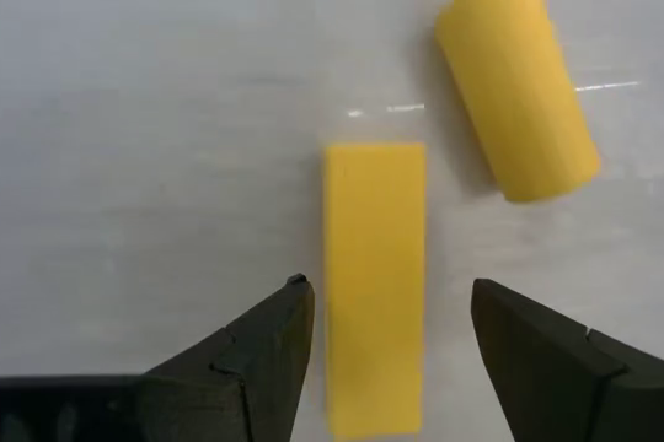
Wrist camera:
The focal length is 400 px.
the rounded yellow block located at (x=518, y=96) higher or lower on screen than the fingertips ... higher
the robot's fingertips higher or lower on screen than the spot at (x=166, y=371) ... higher
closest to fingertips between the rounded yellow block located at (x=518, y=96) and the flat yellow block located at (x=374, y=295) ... flat yellow block
